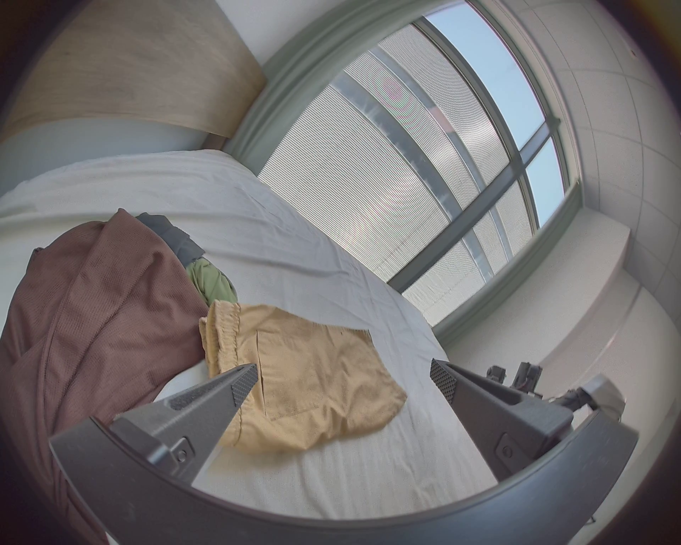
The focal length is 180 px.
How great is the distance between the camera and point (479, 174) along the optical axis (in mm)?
1180

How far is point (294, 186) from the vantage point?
1088 millimetres

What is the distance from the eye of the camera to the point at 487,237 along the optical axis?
1.365 meters

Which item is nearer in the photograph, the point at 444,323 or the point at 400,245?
the point at 400,245

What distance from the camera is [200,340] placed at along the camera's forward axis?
0.612 feet

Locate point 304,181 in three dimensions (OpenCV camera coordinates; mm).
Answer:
(-228, -579, 1080)

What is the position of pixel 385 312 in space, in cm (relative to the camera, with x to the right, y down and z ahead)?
(21.9, 19.1, 87.7)

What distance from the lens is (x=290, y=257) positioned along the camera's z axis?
57.8 centimetres

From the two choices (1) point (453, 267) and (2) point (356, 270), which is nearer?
(2) point (356, 270)

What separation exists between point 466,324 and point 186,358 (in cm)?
222.6

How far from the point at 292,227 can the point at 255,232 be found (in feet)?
0.970

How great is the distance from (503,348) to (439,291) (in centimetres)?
97.0

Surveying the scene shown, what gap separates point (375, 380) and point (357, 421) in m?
0.163

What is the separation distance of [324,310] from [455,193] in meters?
1.421

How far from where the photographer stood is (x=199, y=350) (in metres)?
0.179

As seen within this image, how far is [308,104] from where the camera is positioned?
30.06 inches

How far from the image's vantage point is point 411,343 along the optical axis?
0.830 meters

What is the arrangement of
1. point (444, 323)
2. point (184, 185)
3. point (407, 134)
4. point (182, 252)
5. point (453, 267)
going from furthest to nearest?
point (444, 323) > point (453, 267) > point (407, 134) > point (184, 185) > point (182, 252)

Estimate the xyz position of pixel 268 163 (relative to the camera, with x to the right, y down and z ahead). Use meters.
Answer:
(-0.441, -0.675, 0.983)

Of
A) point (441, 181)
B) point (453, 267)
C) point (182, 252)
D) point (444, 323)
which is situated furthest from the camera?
point (444, 323)

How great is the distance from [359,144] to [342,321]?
1.066m

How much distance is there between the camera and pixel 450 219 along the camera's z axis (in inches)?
53.86

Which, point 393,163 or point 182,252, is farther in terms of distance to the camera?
point 393,163
